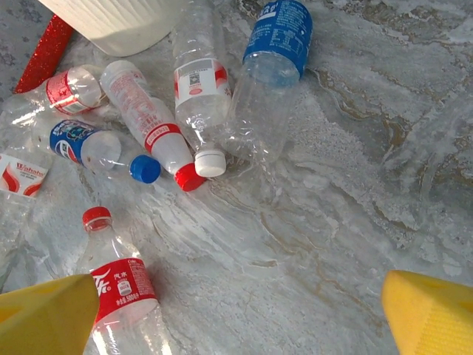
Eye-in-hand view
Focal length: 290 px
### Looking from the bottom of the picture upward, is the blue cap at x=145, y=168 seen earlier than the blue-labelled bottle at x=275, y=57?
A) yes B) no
A

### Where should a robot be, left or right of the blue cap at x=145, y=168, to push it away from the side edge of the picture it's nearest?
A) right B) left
B

